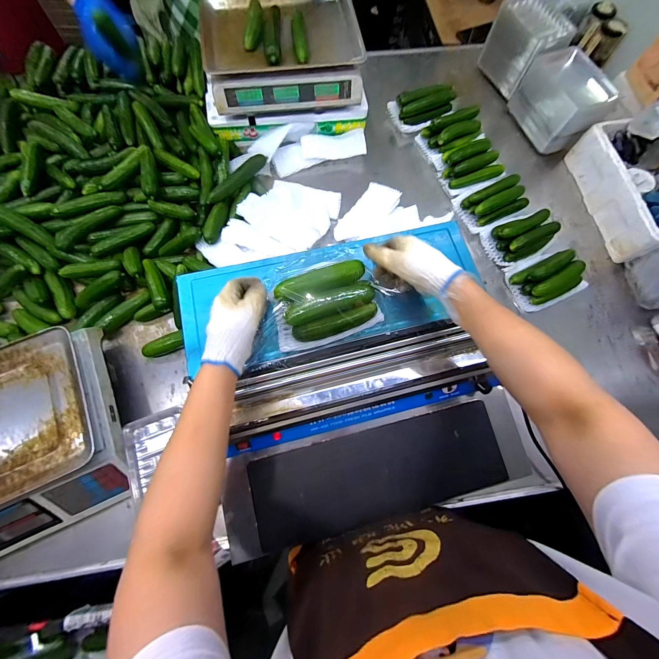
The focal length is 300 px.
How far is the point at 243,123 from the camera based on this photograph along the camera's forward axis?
0.717 metres

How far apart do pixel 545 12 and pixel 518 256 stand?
2.246ft

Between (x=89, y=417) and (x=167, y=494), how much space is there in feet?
0.988

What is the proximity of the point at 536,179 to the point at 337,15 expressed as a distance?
65.5 cm

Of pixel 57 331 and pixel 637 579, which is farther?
pixel 57 331

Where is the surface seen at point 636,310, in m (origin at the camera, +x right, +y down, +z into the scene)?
(0.706, -0.044, 0.679)

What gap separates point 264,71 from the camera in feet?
2.039

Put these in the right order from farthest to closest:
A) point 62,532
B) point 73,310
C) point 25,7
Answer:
point 25,7
point 73,310
point 62,532

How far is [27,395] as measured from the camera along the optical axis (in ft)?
1.559

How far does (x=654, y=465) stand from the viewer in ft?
0.825

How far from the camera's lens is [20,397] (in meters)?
0.474

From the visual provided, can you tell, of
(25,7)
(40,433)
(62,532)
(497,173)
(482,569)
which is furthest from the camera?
(25,7)

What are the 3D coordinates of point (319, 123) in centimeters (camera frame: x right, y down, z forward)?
(-2.5, -52.8, 75.6)

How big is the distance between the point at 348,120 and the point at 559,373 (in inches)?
29.89

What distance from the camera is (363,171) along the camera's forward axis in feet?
2.631

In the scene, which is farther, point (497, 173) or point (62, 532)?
point (497, 173)

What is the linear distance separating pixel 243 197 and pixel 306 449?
1.891 ft

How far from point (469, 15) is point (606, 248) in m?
1.194

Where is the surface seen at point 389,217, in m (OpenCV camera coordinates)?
(0.136, -0.255, 0.672)

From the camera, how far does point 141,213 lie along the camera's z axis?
66.8cm

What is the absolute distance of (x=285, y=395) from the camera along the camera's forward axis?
45.1cm

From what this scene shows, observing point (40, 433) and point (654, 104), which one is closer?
point (40, 433)

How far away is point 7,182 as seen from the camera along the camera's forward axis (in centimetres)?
64.2
